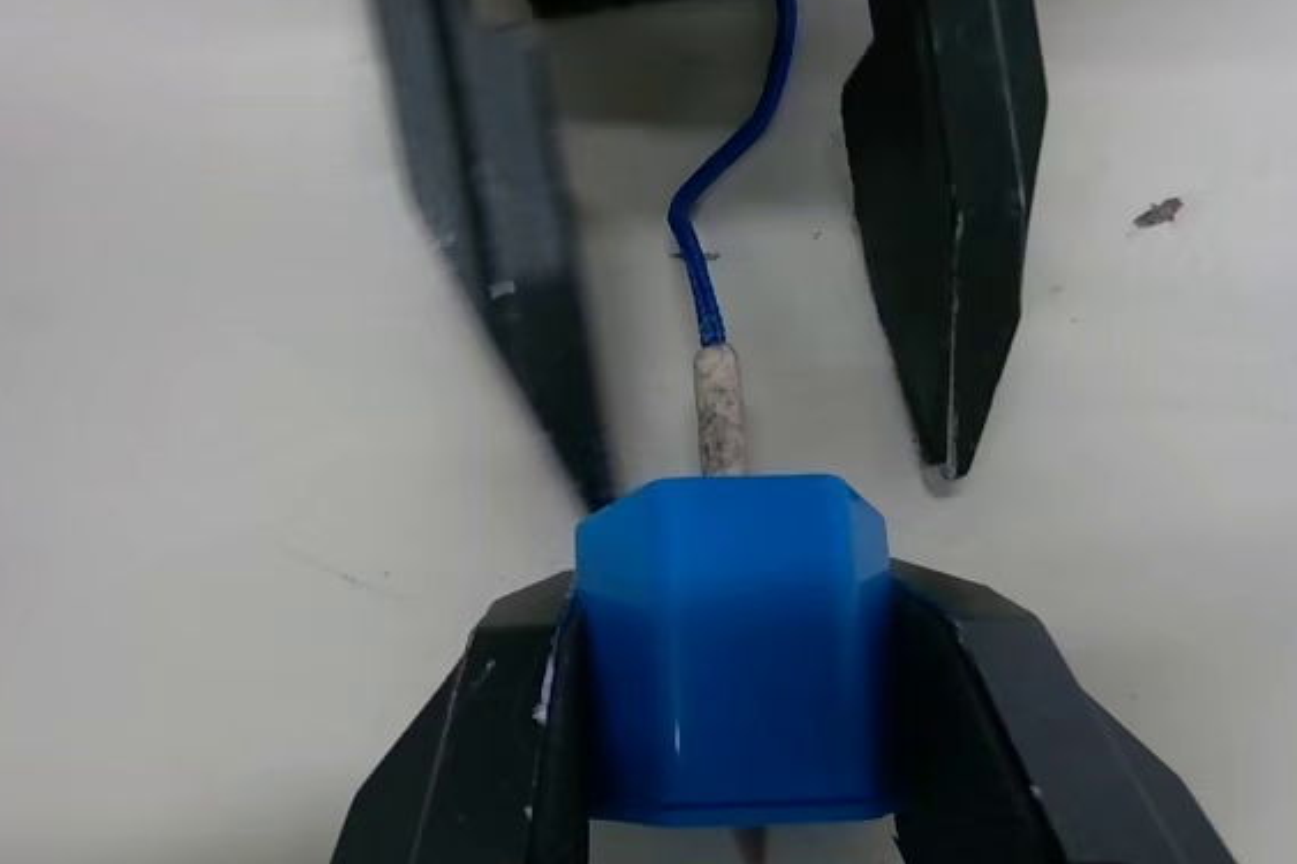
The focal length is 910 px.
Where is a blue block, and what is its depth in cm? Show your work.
Pixel: (729, 673)
Edges: (729, 478), (739, 826)
Apparent size = sqrt((739 - 729)^2 + (826 - 478)^2) = 348 px
True size: about 3.0 cm
Depth = focal length * true size / apparent size = 910 * 3.0 / 348 = 7.8 cm
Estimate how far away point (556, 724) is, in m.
0.07
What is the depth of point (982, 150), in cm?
9.3
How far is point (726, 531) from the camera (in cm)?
7.9
